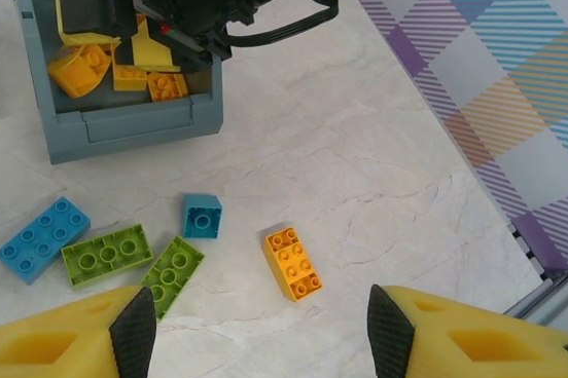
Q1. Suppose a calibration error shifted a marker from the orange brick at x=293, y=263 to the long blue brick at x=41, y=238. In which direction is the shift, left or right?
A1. left

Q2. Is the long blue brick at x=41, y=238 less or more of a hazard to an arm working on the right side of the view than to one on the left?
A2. less

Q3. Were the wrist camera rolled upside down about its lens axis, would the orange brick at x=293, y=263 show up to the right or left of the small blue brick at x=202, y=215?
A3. left

